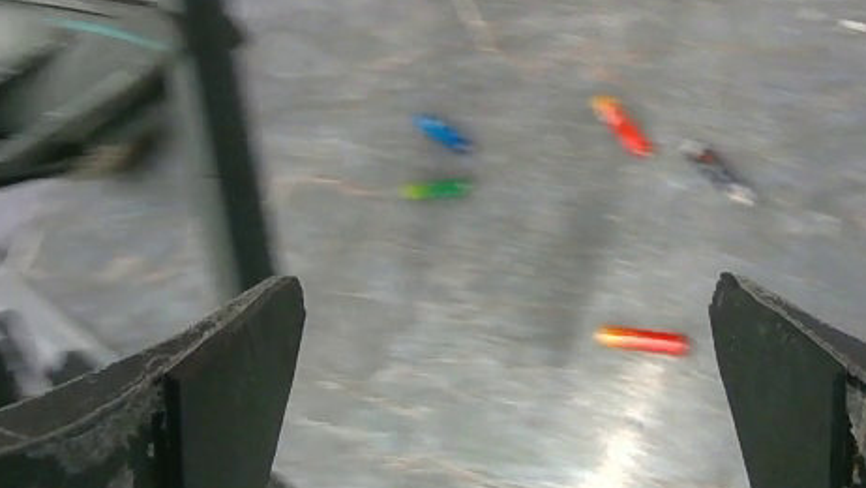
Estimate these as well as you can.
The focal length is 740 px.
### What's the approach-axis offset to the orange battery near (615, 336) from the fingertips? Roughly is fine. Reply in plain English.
Approx. 10 cm.

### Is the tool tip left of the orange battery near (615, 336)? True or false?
true

